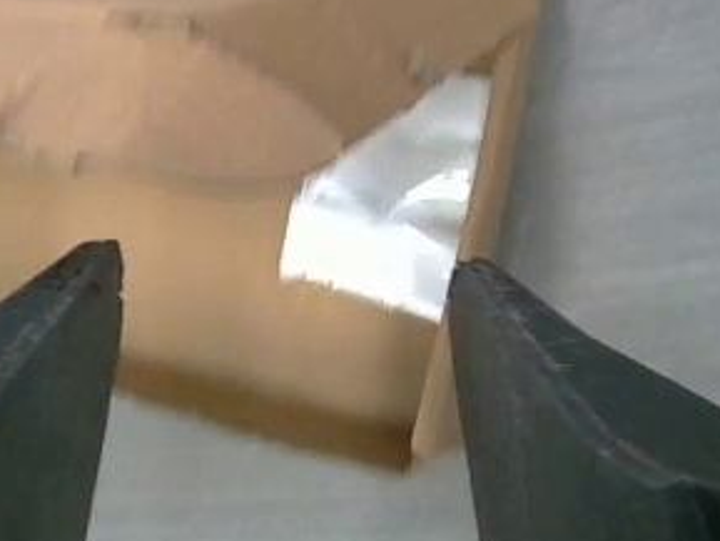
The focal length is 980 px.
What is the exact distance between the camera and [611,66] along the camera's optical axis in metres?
0.256

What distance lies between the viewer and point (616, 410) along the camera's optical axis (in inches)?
3.58

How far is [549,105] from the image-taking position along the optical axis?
260 mm

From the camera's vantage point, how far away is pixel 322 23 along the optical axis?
16.4cm

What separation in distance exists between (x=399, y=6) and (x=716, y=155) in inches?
3.99

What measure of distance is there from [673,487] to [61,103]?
0.097 meters

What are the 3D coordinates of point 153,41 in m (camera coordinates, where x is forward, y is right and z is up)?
(0.138, -0.030, 0.033)

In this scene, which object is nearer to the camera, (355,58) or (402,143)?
(355,58)

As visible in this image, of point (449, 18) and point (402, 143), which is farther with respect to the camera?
point (402, 143)

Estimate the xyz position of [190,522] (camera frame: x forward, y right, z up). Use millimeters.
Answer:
(283, -48, -70)

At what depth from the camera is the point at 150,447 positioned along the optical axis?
289 mm

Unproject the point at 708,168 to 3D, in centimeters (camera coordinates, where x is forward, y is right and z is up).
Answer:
(24.6, 8.6, 2.6)

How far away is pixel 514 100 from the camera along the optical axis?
25.6cm

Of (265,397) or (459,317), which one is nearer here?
(459,317)

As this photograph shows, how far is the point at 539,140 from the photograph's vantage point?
261 mm

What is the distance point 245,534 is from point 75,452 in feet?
0.516

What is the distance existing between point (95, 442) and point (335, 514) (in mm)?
138

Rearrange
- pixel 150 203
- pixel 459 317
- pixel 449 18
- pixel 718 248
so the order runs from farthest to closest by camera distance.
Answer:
pixel 150 203, pixel 718 248, pixel 449 18, pixel 459 317

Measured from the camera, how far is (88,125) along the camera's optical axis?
130 mm

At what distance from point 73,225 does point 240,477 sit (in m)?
0.096

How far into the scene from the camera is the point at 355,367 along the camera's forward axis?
10.64 inches

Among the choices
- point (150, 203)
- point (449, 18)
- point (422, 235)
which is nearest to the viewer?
point (449, 18)

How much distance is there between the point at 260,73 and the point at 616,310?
0.445 feet
